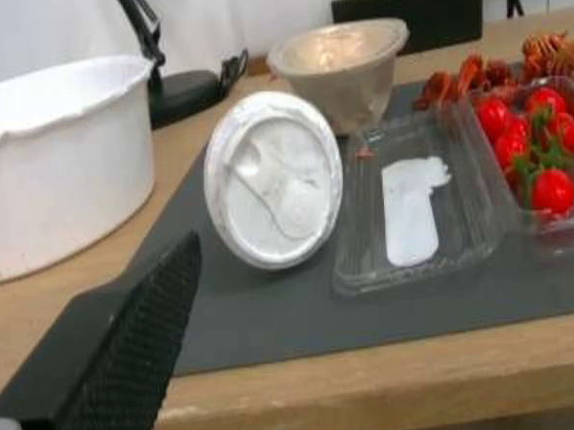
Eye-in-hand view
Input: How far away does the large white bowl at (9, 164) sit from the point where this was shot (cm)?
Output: 36.9 centimetres.
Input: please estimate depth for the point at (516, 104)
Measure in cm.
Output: 40.4 centimetres.
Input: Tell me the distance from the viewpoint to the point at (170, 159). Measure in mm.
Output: 564 millimetres.
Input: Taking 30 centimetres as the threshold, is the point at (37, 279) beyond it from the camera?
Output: Yes.
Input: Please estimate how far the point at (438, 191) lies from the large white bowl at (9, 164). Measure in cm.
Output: 31.0 centimetres.
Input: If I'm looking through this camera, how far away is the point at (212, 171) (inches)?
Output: 11.5 inches.
